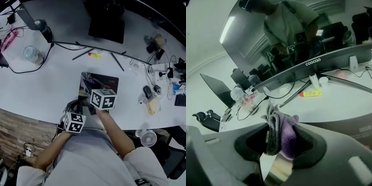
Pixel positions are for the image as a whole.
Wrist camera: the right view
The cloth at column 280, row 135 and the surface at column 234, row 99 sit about 30.1 cm from each other.
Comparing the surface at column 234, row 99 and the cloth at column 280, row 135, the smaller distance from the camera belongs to the cloth at column 280, row 135.
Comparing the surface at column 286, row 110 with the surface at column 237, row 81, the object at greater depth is the surface at column 237, row 81.
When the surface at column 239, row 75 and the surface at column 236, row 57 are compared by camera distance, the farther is the surface at column 239, row 75.
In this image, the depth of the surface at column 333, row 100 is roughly 13.3 cm.
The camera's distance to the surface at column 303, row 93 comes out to 21.8 cm.
